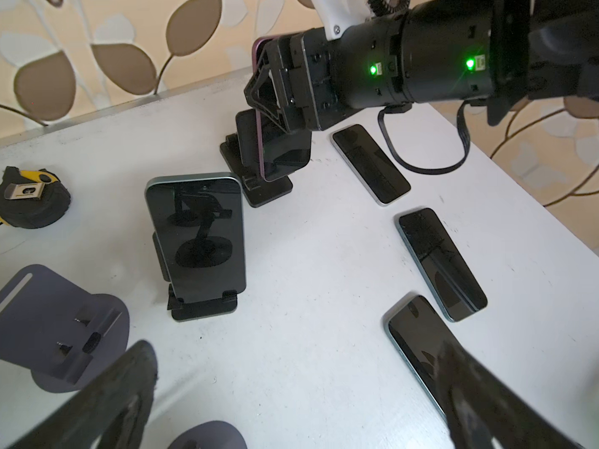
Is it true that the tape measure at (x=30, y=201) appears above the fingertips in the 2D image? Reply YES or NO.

YES.

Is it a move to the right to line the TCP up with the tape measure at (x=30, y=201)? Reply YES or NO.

NO

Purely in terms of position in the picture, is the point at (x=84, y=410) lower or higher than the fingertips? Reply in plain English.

The point at (x=84, y=410) is lower in the picture.

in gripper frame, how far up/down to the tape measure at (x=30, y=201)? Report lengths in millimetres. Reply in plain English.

The TCP, moving up or down in the gripper's own frame to center on the tape measure at (x=30, y=201), needs to go 58 mm down.

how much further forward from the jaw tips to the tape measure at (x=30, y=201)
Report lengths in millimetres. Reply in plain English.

In the pointing direction, the distance still to close between the jaws and the tape measure at (x=30, y=201) is 217 mm.

